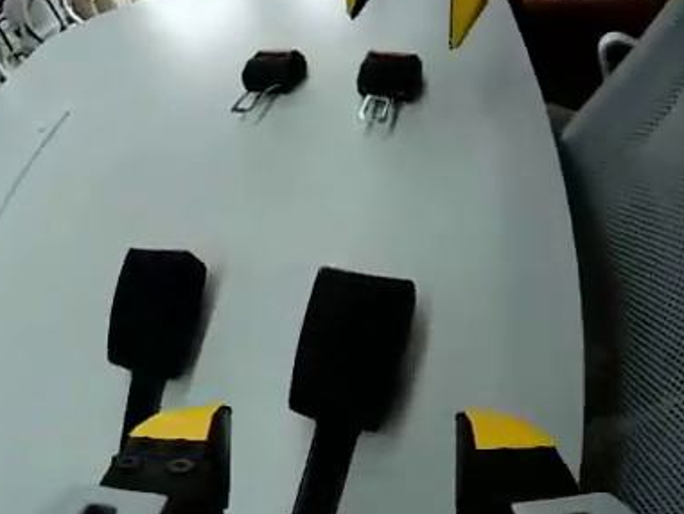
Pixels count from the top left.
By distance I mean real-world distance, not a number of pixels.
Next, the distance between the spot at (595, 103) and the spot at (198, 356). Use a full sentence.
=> In the real scene, the spot at (595, 103) and the spot at (198, 356) are separated by 31.0 cm, point to point.
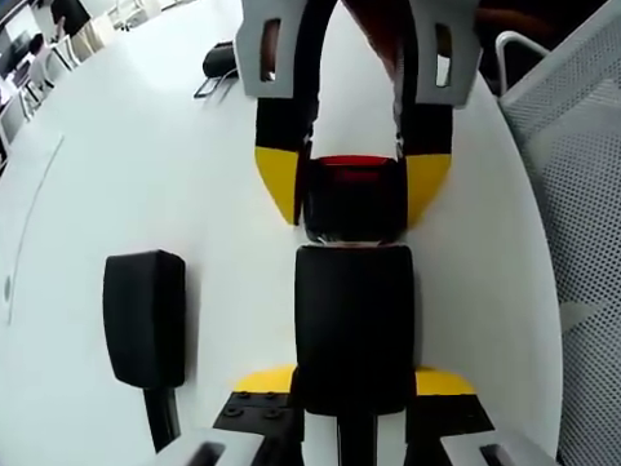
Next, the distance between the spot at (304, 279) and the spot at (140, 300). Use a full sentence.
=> In the real scene, the spot at (304, 279) and the spot at (140, 300) are separated by 8.5 cm, point to point.
